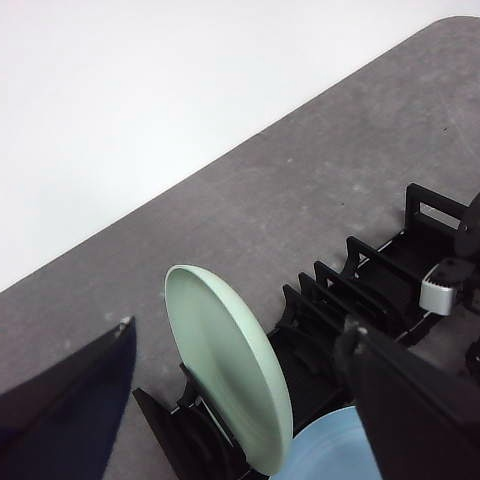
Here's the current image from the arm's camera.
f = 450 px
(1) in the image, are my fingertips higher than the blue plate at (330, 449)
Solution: yes
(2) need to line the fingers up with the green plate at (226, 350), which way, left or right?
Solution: left
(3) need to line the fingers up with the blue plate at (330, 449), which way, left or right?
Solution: right
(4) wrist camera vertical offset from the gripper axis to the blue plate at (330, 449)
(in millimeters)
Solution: down by 276 millimeters
